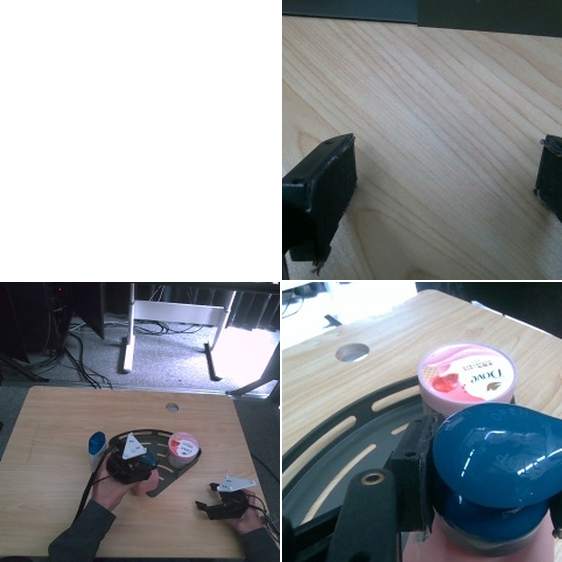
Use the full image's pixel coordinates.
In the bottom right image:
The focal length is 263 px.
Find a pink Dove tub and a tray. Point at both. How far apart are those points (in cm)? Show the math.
Pink Dove tub: pixel (465, 376), depth ≈ 24.7 cm
Tray: pixel (320, 457), depth ≈ 26.4 cm
Gap in the image plane ≈ 16.7 cm
Depth gap = 26.4 - 24.7 = 1.7 cm
Straight-line distance = √(gap in the image plane² + depth gap²) = √(16.7² + 1.7²) = 16.8 cm
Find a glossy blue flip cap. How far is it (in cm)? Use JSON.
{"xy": [520, 455], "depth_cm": 7.5}
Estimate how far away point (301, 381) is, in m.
0.35
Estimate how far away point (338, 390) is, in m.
0.34
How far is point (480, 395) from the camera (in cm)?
23.2
